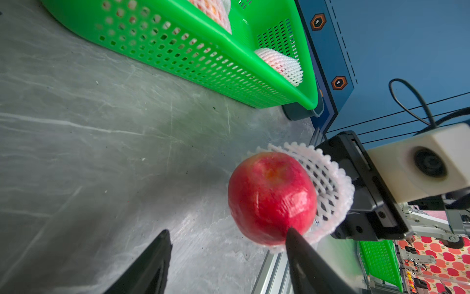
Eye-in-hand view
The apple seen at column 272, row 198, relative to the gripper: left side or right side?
The apple seen at column 272, row 198? right.
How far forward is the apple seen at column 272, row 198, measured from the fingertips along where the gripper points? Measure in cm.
Roughly 1.0cm ahead of the tips.
